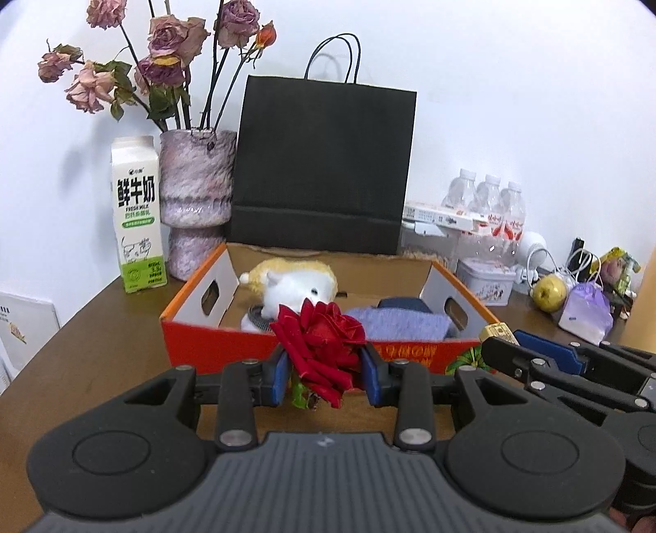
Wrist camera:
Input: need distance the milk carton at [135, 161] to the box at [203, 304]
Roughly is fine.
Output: 235 mm
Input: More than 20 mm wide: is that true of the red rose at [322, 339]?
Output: yes
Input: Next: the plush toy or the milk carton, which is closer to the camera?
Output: the plush toy
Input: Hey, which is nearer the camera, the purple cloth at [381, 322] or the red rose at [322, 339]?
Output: the red rose
